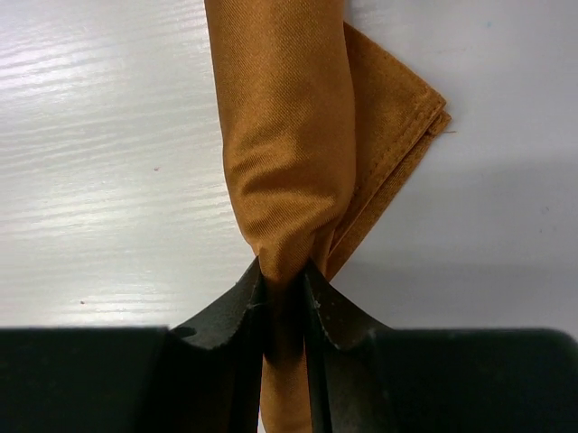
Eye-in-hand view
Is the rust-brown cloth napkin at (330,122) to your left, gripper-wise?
No

